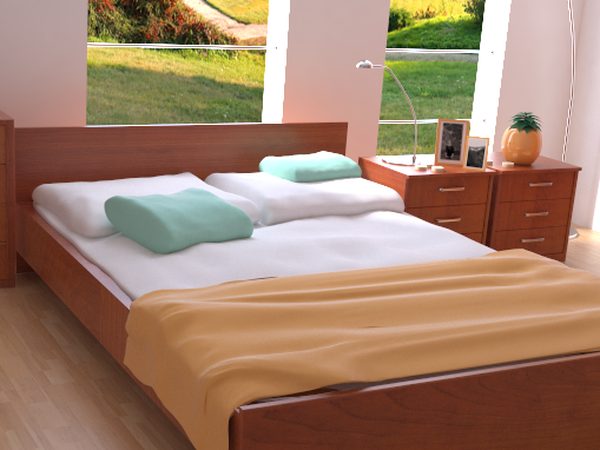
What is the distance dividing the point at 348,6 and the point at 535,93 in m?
1.19

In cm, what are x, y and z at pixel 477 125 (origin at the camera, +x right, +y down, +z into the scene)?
(90, -50, 533)

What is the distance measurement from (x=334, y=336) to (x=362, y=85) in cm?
237

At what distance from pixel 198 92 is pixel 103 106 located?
24.5 inches

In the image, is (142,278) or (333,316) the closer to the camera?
(333,316)

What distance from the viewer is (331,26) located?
4.63 meters

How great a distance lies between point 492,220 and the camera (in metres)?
4.44

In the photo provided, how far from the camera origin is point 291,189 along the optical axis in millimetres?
3887

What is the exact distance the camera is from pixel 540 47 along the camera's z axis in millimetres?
5220

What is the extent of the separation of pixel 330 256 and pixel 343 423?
1.06m

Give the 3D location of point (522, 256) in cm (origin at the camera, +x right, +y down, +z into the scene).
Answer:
(73, 10, 344)

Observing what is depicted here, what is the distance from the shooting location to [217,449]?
231cm

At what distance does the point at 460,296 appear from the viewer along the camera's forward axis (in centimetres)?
296

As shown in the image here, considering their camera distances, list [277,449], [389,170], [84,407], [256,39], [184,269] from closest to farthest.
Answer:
1. [277,449]
2. [84,407]
3. [184,269]
4. [389,170]
5. [256,39]

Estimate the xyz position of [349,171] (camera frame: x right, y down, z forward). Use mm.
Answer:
(194, -210, 4135)

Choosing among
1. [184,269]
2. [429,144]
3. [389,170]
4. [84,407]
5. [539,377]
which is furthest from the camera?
[429,144]

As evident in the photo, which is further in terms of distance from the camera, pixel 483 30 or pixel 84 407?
pixel 483 30

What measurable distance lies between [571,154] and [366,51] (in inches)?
53.1

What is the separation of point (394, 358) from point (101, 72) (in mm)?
4261

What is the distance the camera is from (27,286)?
3.81m

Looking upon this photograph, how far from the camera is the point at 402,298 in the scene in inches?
114

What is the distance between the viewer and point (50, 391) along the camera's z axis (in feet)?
9.64

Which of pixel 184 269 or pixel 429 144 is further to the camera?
pixel 429 144
